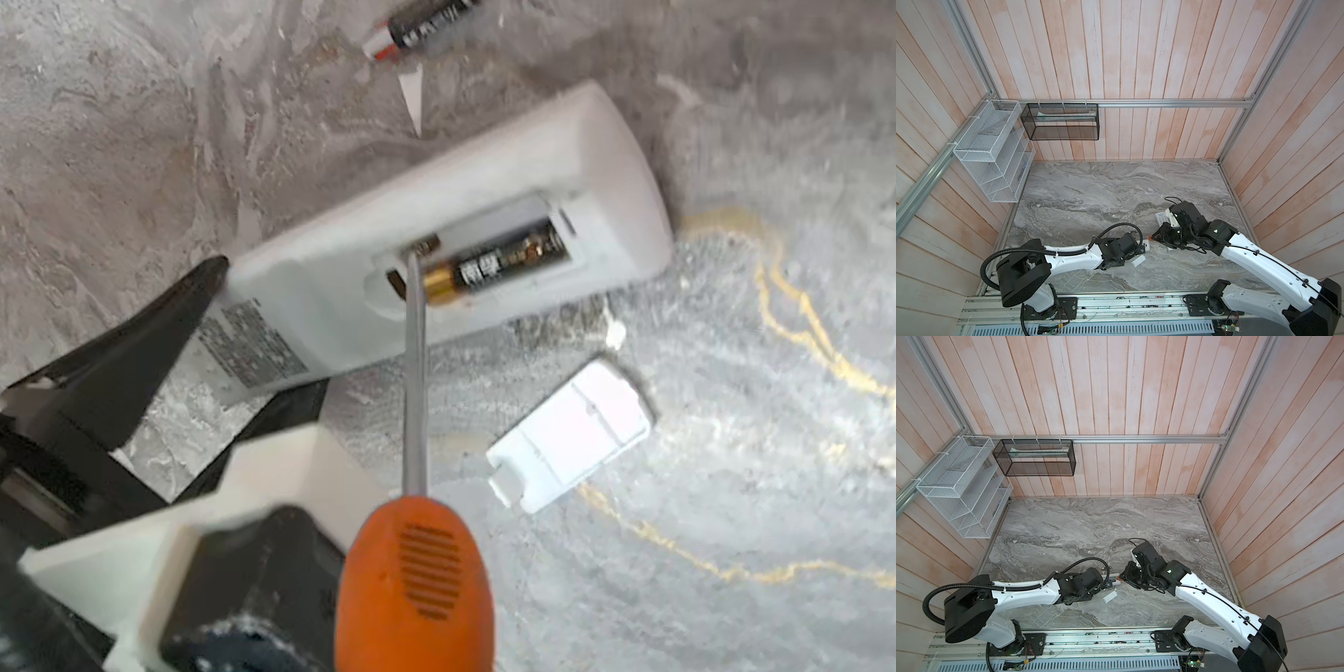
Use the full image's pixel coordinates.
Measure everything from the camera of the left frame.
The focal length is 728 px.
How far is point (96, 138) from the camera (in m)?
0.35
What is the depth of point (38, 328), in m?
0.45
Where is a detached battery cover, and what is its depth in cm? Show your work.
Pixel: (571, 436)
Edges: (539, 403), (591, 473)
Size in the image = √((591 - 539)² + (473 - 403)²) = 87 px
Actual size ≈ 2.6 cm
Depth = focal length · actual size / size in the image = 728 · 2.6 / 87 = 21.8 cm
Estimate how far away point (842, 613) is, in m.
0.19
